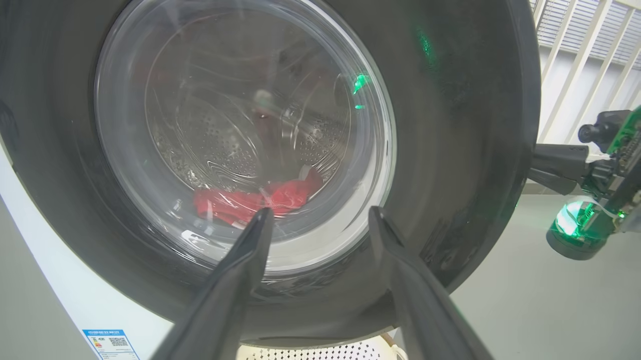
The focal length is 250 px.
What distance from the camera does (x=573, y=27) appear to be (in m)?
1.138

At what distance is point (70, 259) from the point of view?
0.310 metres

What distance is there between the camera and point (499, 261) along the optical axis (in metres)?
0.822

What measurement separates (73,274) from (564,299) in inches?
45.35

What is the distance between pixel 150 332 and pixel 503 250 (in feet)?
3.488

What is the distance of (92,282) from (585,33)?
2061 millimetres

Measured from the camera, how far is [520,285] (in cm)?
72.8

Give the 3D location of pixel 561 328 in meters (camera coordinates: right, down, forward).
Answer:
(0.633, 0.405, 0.602)

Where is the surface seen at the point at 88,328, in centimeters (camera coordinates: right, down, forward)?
(-37.2, 24.7, 36.9)

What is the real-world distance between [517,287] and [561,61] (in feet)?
4.138

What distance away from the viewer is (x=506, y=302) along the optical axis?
2.185ft

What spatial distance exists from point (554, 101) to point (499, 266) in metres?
1.153

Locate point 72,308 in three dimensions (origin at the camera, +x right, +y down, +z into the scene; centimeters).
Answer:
(-37.5, 20.3, 34.7)

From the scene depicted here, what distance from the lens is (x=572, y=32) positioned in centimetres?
114.8

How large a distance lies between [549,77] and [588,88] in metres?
0.291

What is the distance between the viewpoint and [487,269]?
2.556 ft

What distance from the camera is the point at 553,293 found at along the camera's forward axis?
27.80 inches

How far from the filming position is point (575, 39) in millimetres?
1164
